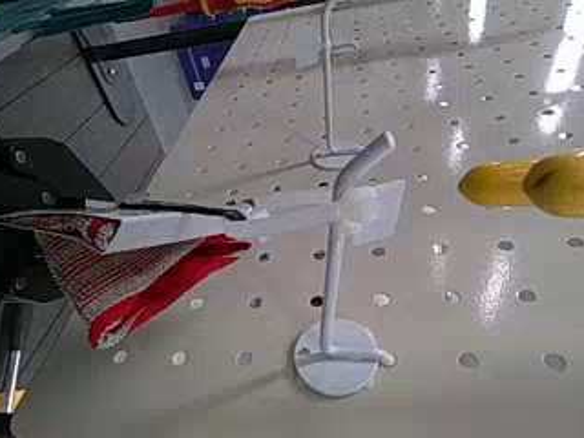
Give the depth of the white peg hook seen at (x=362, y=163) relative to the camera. Around 89 millimetres
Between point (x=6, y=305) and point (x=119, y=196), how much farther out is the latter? Around 232 millimetres
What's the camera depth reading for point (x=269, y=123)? Around 318 millimetres
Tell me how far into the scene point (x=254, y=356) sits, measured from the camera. Around 164 millimetres
